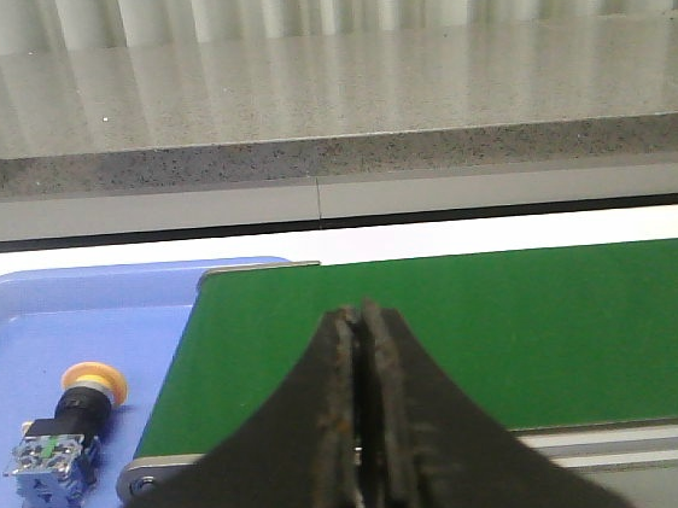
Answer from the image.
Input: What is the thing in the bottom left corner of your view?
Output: It's a small object with a round orange end, a dark middle and a shiny, bluish-grey blocky part.
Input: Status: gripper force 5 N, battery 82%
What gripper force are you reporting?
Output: My gripper force is 5 N.
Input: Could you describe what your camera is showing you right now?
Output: I see a wide, flat green surface with metal edging, a blue area to its left, and a small object with an orange end on the blue. Dark, blurry shapes that look like my gripper reach in from the bottom centre. Behind it all is a pale panel and a speckled, stone-like slab.
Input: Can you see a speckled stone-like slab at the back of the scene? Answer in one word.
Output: Yes
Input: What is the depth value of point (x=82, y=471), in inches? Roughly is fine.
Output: 13 in
